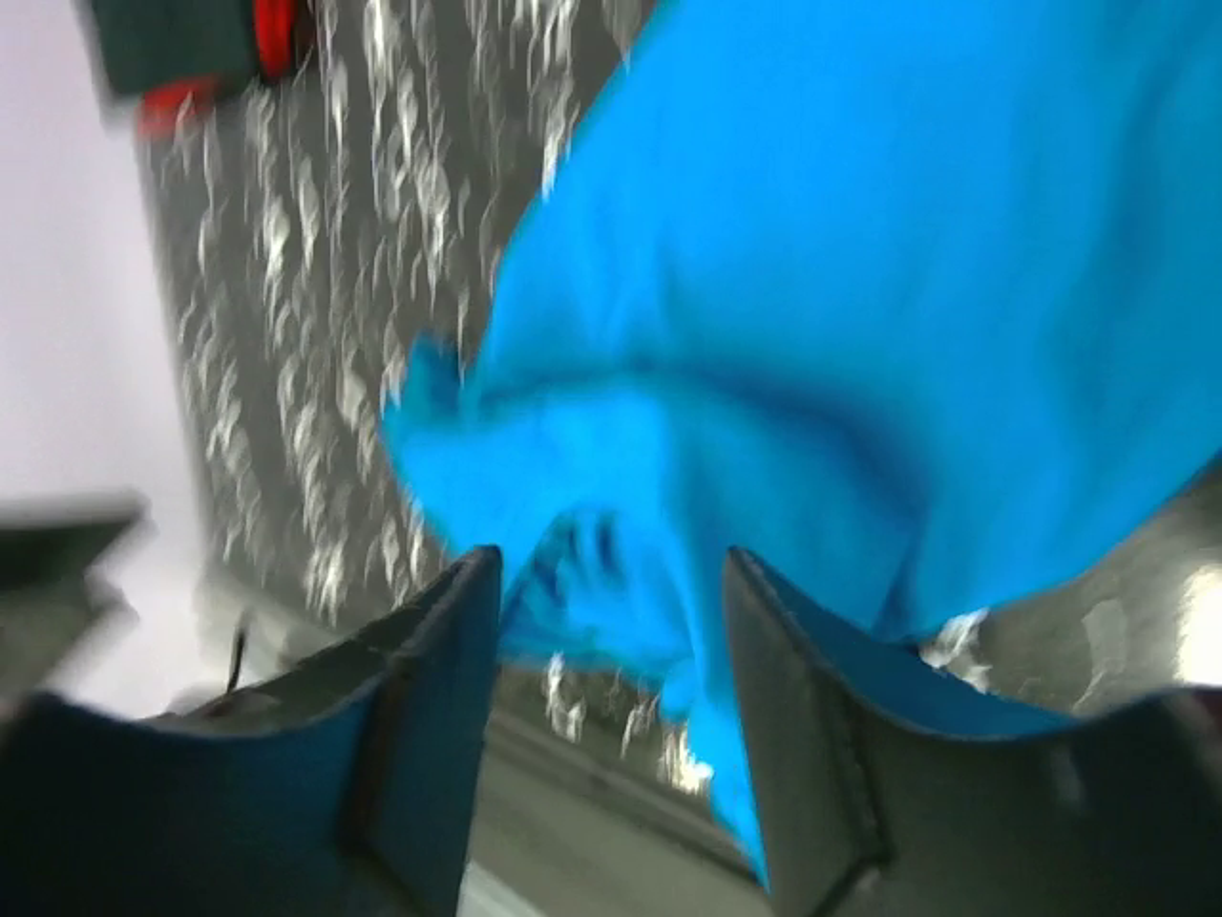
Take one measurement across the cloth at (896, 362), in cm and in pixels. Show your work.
Physical span ≈ 25.5 cm
Endpoints: (624, 65), (1083, 566)
Span in the image = sqrt((1083 - 624)^2 + (566 - 65)^2) = 679 px
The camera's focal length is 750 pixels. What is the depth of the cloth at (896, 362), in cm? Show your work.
Distance = focal length * physical span / span in the image = 750 * 25.5 / 679 = 28.2 cm
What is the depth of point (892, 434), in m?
0.259
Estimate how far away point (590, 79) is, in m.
0.325
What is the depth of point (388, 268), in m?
0.453
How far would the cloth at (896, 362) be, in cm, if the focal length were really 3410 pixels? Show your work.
Distance = focal length * physical span / span in the image = 3410 * 25.5 / 679 = 128.1 cm
